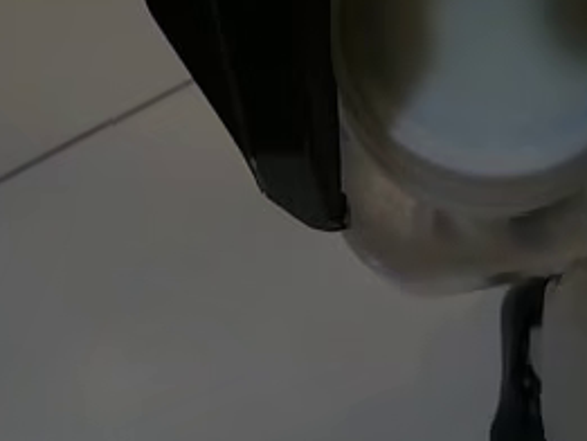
How much distance separates the camera from the pale cylindrical container at pixel (495, 32)?
1: 183 millimetres
2: 90 millimetres
3: 44 millimetres
2
What's the depth to the spot at (554, 138)?
1: 92 millimetres
2: 174 millimetres
1
From the spot at (356, 185), how far is the pale cylindrical container at pixel (495, 32)?
1: 9 millimetres
2: 17 millimetres
3: 56 millimetres
4: 30 millimetres
4
Measure the spot at (554, 138) to the spot at (536, 82), straight line. Use mm.
6 millimetres
